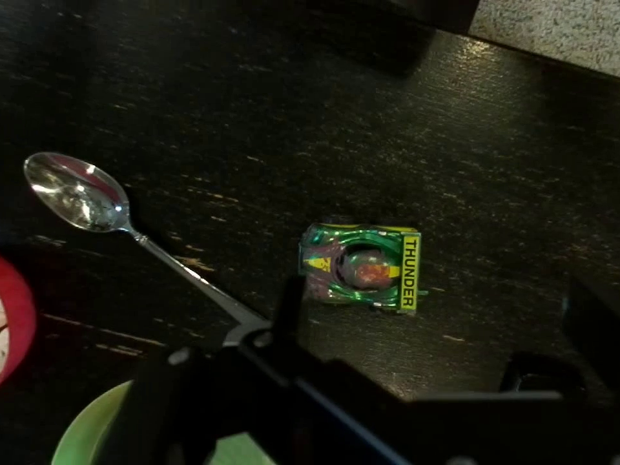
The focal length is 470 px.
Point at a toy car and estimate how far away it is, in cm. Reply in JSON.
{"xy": [358, 257], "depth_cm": 29.4}
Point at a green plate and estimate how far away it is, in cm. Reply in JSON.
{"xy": [76, 441], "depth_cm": 33.6}
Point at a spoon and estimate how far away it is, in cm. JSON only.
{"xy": [79, 191], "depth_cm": 31.5}
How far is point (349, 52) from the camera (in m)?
0.33
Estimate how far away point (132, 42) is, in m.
0.32
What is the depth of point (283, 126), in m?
0.33
